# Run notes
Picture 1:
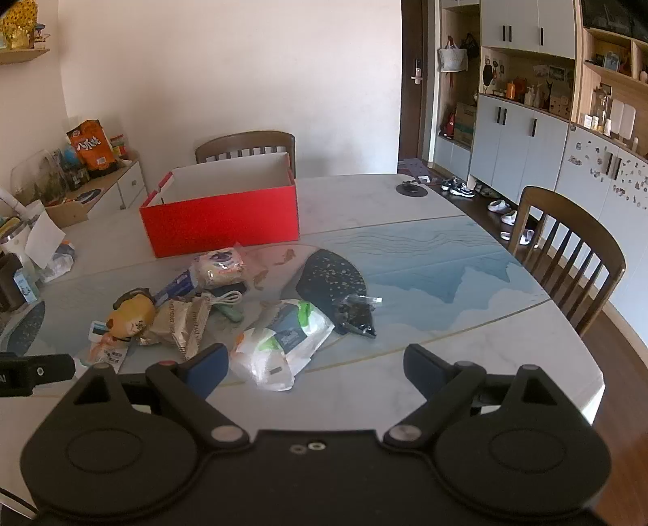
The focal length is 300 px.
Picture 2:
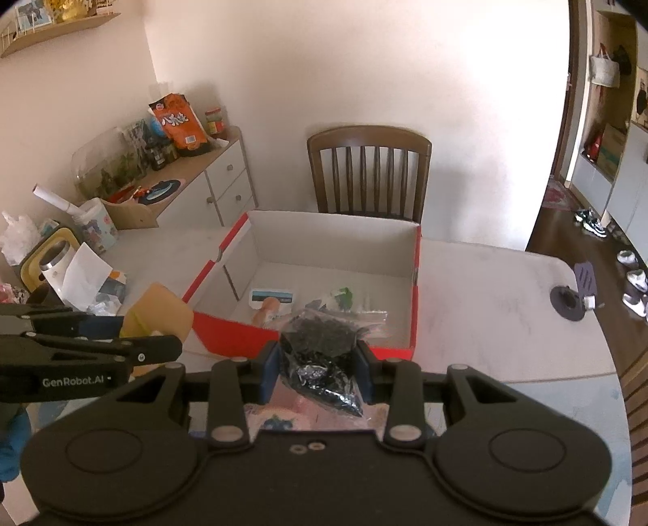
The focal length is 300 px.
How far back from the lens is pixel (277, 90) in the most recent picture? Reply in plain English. Roughly 0.96 meters from the viewpoint.
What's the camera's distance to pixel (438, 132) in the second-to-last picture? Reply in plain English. The depth is 2.81 meters.
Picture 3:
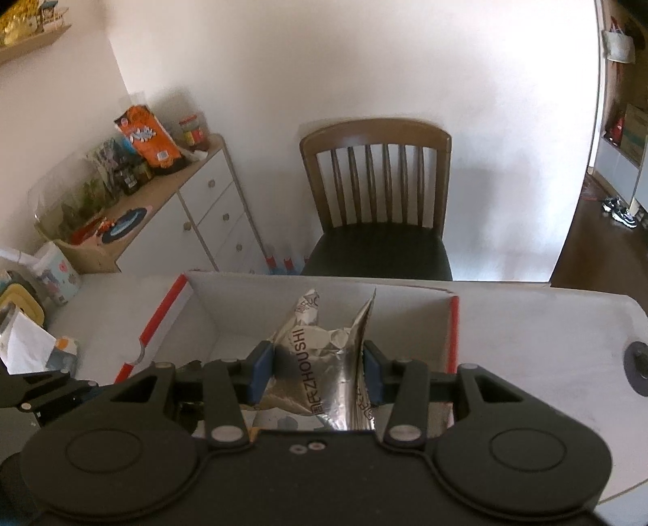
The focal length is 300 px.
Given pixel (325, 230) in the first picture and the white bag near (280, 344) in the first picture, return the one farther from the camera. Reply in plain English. Pixel (325, 230) in the first picture lies farther out.
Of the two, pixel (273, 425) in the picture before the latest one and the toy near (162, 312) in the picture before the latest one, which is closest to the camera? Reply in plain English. The closer one is the toy near (162, 312) in the picture before the latest one.
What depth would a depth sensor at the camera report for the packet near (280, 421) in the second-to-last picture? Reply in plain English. It's roughly 0.30 meters from the lens.
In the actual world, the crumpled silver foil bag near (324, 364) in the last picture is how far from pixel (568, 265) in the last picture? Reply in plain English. That's roughly 1.76 meters.
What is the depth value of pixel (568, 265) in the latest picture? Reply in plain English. 1.22 meters.
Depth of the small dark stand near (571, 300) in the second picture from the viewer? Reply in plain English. Roughly 0.40 meters.
